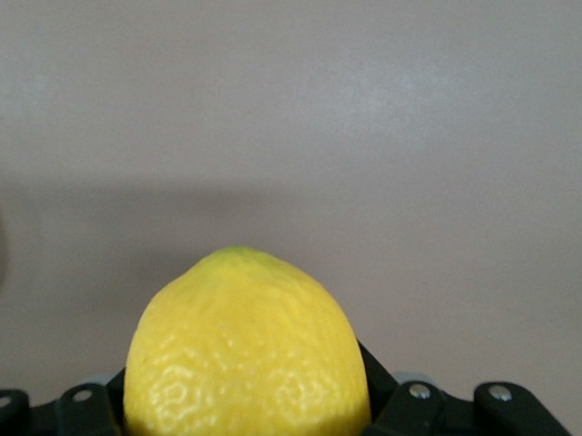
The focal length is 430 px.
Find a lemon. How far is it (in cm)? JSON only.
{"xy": [245, 359], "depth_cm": 10.7}
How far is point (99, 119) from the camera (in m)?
0.424
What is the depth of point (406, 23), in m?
0.407
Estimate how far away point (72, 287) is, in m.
0.444
